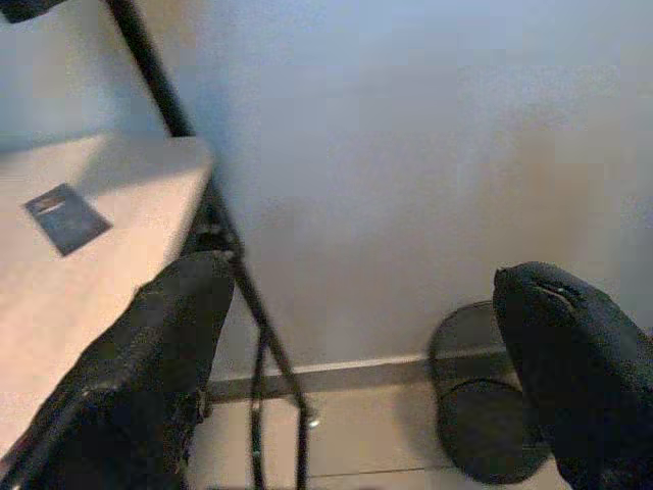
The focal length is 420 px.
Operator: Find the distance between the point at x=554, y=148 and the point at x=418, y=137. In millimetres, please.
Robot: Around 180 mm.
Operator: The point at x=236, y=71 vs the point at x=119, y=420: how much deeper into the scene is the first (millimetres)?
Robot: Around 379 mm.
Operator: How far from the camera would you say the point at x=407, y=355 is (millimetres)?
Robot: Around 864 mm.
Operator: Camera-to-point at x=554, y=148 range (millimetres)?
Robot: Around 535 mm.
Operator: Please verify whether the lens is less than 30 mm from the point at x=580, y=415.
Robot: No.
